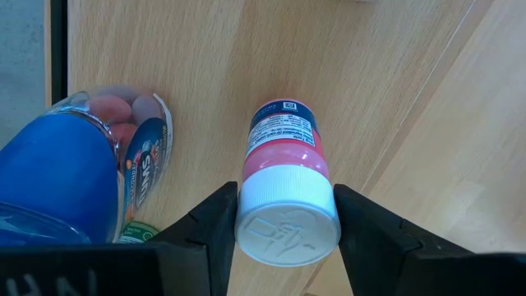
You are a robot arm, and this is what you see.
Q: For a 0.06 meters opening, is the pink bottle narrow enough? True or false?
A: true
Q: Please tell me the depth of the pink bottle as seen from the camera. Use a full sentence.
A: Seen from the camera, the pink bottle lies at a depth of 0.085 meters.
